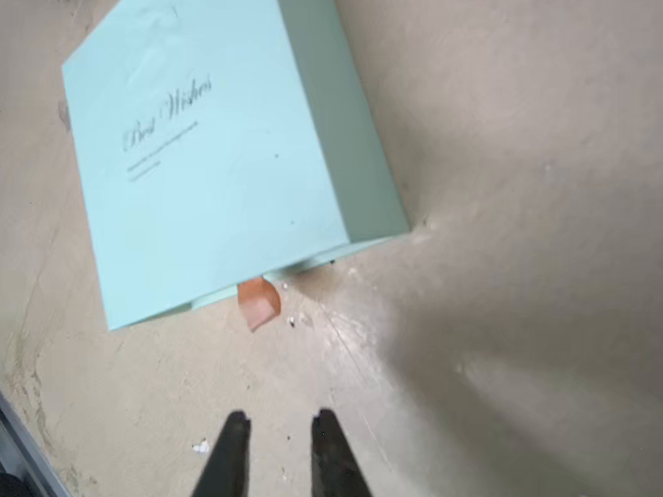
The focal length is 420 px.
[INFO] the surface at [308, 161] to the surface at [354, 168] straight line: 1.4 centimetres
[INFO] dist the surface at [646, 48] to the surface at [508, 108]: 2.7 centimetres
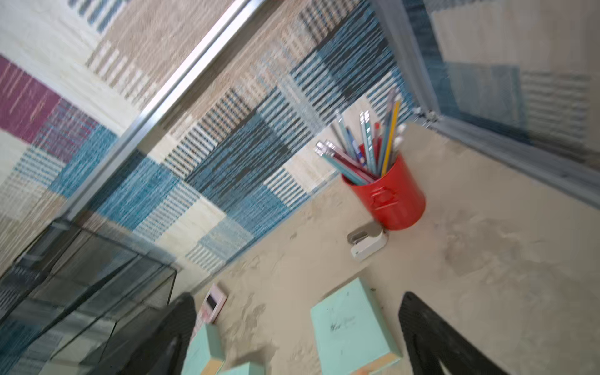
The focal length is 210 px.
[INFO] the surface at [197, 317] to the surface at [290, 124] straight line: 52.4 centimetres
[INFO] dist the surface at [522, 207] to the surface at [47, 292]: 111.6 centimetres
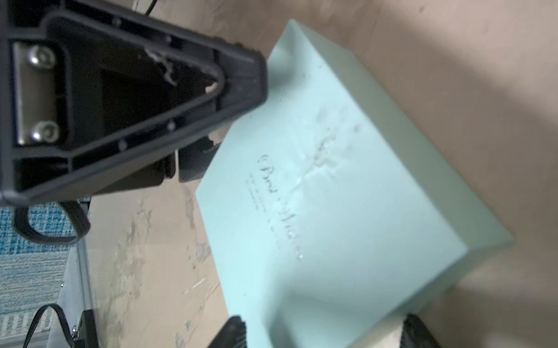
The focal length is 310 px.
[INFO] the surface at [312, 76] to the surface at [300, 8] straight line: 8.5 centimetres
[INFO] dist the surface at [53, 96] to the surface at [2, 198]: 3.4 centimetres
